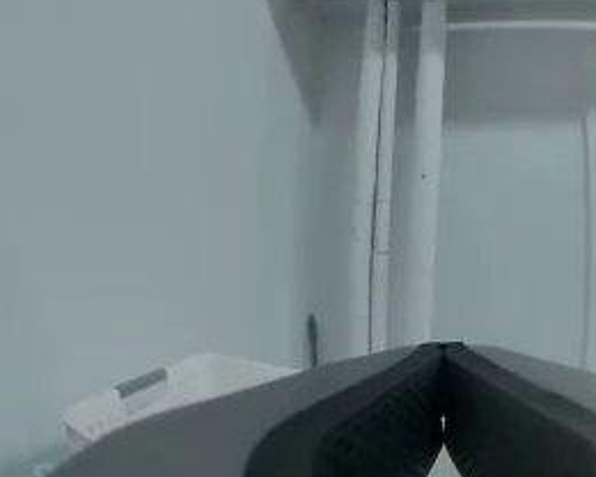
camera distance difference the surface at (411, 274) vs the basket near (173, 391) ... 0.492m
